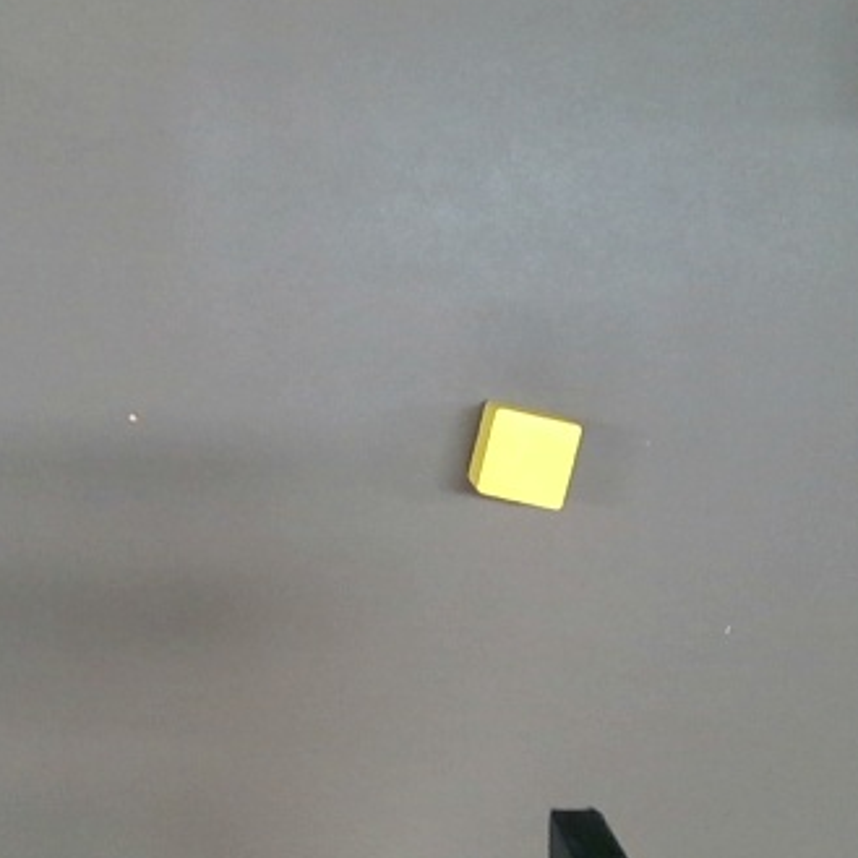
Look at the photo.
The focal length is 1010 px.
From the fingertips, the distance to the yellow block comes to 16.6 inches.
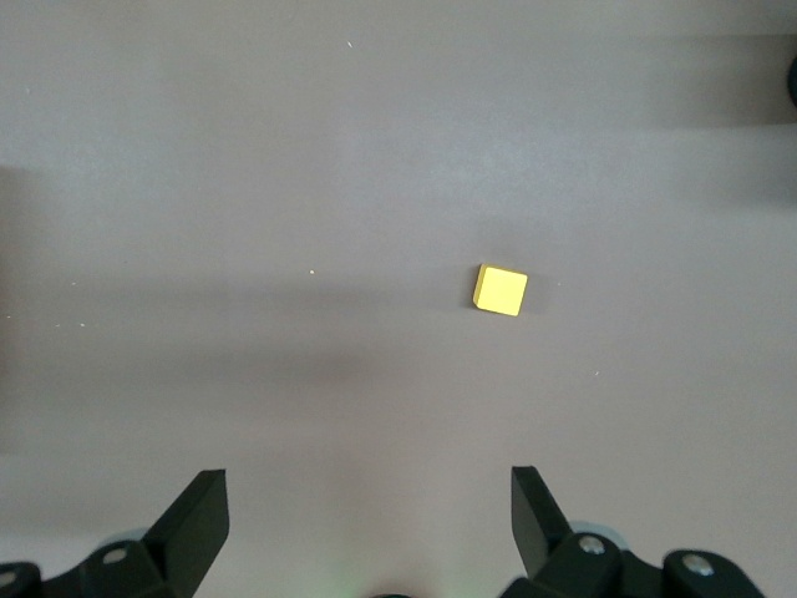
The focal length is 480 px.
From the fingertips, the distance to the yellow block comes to 16.6 inches.
